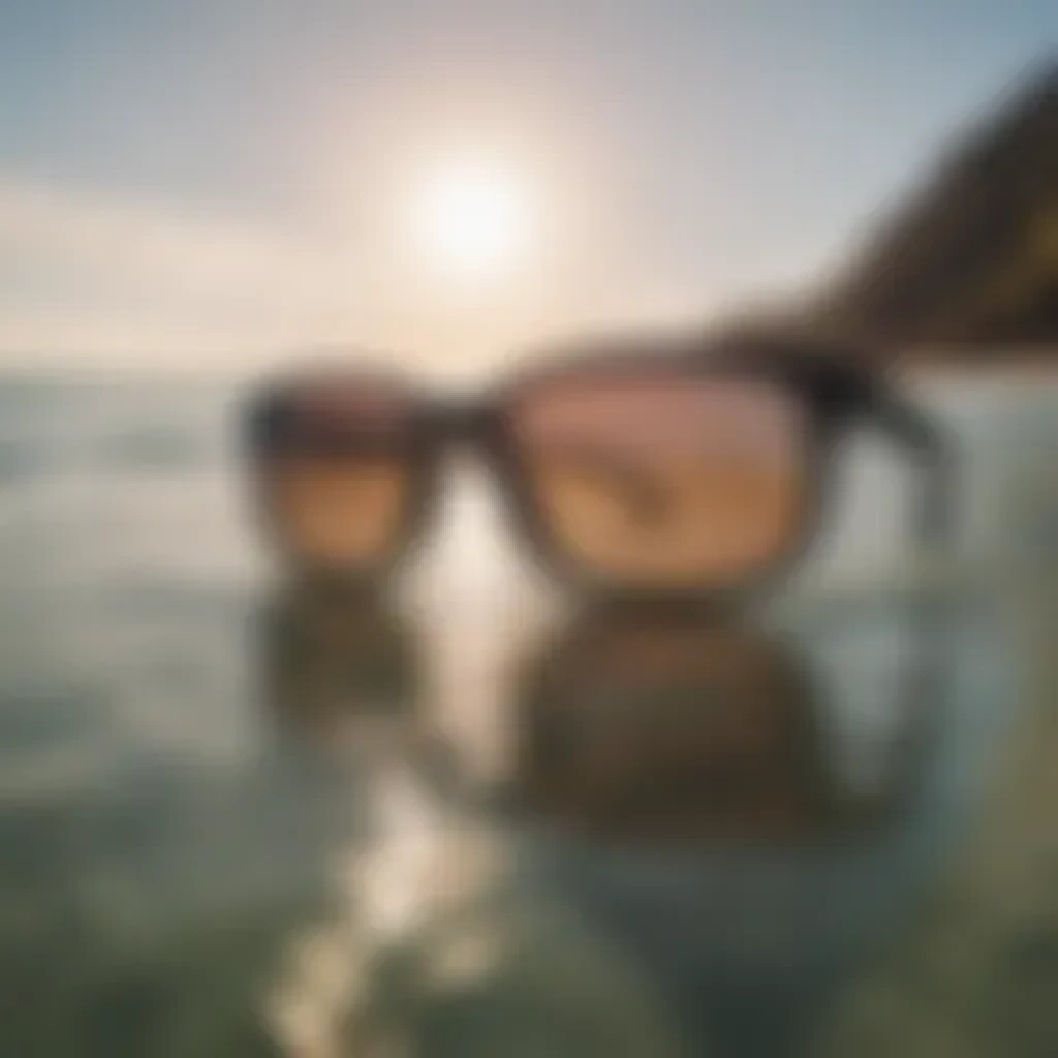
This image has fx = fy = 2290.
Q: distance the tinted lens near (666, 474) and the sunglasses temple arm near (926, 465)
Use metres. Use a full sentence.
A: The segment joining the tinted lens near (666, 474) and the sunglasses temple arm near (926, 465) has a length of 0.050 metres.
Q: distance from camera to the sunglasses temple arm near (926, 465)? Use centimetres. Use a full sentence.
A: The sunglasses temple arm near (926, 465) is at a depth of 44.4 centimetres.
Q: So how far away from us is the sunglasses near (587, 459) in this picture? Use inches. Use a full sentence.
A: The camera sees the sunglasses near (587, 459) at a depth of 17.9 inches.
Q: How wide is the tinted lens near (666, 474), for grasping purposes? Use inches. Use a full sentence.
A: The breadth of the tinted lens near (666, 474) is about 2.1 inches.
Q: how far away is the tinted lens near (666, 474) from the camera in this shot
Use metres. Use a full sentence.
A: The distance between the lens and the tinted lens near (666, 474) is 0.445 metres.
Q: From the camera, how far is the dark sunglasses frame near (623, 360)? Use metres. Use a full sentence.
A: The distance from the camera to the dark sunglasses frame near (623, 360) is 0.438 metres.
